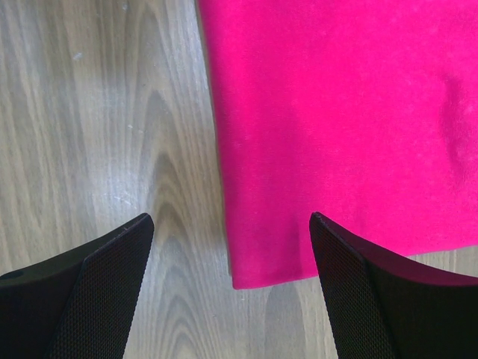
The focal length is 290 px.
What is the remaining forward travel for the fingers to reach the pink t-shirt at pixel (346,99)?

6.6 cm

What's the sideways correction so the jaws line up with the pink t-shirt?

right 6.8 cm

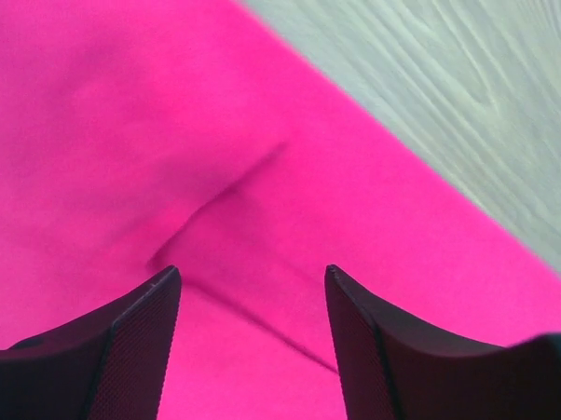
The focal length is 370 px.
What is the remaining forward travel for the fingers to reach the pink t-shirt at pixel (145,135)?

6.5 cm

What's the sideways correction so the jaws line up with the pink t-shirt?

left 5.1 cm

